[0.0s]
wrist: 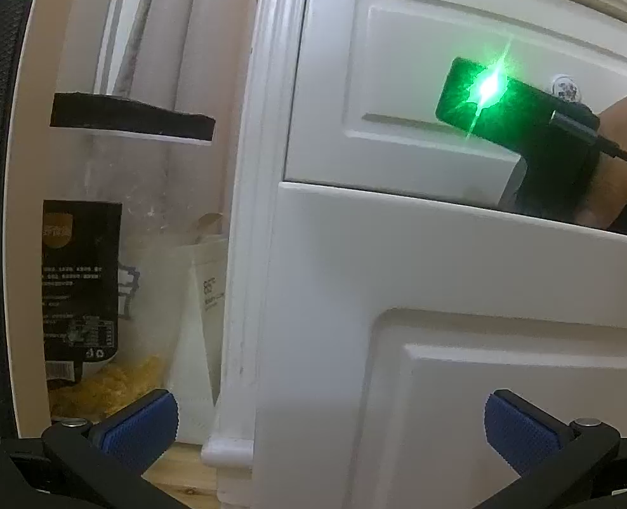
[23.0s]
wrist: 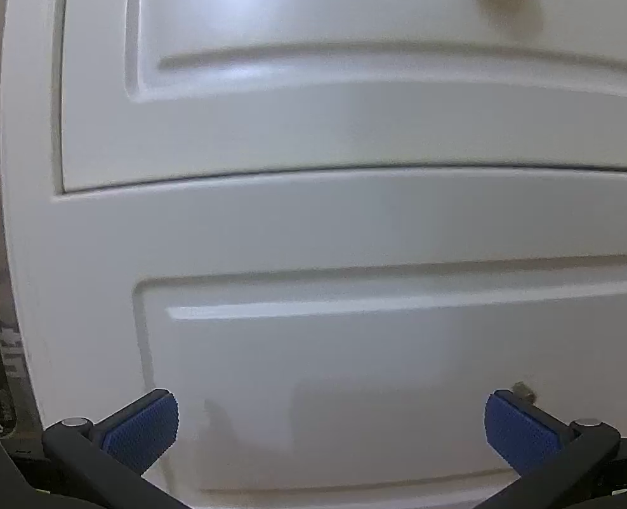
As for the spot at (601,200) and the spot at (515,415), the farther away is the spot at (601,200).
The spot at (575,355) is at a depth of 185 millimeters.
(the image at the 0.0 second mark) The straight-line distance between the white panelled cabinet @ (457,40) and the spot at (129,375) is 453 millimeters.
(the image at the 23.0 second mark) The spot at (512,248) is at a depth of 180 millimeters.
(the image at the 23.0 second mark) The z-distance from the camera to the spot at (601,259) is 180 millimeters.
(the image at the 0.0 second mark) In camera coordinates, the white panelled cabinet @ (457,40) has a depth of 312 millimeters.
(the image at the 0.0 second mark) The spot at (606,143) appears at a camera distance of 170 millimeters.
